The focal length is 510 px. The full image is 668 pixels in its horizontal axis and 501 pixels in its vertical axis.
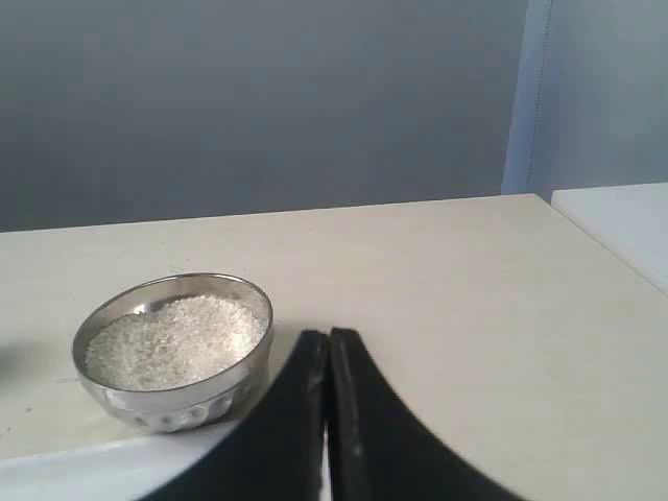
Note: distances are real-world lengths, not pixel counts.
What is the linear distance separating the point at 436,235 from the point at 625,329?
225mm

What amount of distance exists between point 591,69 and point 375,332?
0.578 meters

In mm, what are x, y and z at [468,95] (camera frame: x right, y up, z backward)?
(234, 231, -893)

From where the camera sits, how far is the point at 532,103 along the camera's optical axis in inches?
35.45

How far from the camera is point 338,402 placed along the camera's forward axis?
3.45 inches

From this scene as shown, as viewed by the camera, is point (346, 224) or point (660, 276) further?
point (346, 224)

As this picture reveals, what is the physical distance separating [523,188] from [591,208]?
0.331m

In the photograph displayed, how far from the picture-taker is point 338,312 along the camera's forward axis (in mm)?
478

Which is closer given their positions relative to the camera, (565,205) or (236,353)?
(236,353)

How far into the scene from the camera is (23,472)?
12.88 inches

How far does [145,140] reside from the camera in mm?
860

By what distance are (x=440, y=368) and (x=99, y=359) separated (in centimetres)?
25.3

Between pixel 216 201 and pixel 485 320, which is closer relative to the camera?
pixel 485 320

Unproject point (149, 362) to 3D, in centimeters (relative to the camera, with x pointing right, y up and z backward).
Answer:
(-13.2, -9.6, -37.2)

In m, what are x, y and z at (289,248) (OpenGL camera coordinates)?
(-0.050, -0.023, -0.592)

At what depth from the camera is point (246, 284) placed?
1.362 ft

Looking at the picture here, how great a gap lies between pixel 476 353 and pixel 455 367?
26 mm

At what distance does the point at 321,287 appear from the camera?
0.516 meters

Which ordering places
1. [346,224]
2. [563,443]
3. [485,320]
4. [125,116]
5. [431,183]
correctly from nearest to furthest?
[563,443]
[485,320]
[346,224]
[125,116]
[431,183]

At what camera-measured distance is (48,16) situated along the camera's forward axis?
761mm

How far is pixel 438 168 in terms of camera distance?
94.8cm

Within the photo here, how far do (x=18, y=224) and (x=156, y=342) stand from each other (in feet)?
2.154

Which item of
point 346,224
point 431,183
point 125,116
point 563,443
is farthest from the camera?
point 431,183
